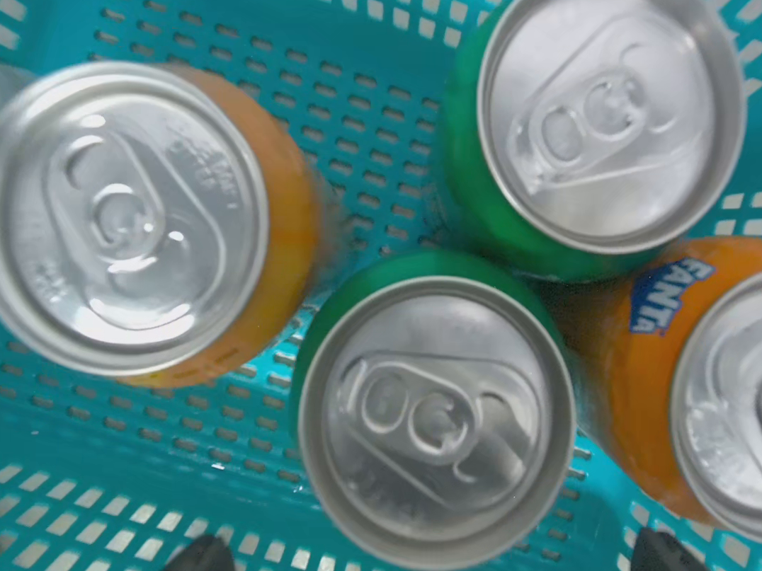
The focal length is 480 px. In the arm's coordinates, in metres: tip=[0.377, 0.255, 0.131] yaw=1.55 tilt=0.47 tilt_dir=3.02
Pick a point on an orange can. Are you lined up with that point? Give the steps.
Orange can: pixel (753, 387)
Spot straight below the gripper: (438, 540)
Gap right in the picture ≈ 0.063 m
Gap up in the picture ≈ 0.029 m
Picture right, in the arm's axes = (cos(yaw), sin(yaw)) = (cos(1.55), sin(1.55)) = (0.021, 1.000)
Picture up, in the arm's axes = (-sin(yaw), cos(yaw)) = (-1.000, 0.021)
Move = gap right * picture right + gap up * picture up = 0.063 * (0.021, 1.000) + 0.029 * (-1.000, 0.021) = (-0.028, 0.064) m
New position = tip + move = (0.377, 0.255) + (-0.028, 0.064) = (0.349, 0.319) m
Distance to move = sqrt((-0.028)^2 + 0.064^2) = 0.070 m
Lined up (within 0.02 m)? 0.070 >= 0.02, so no
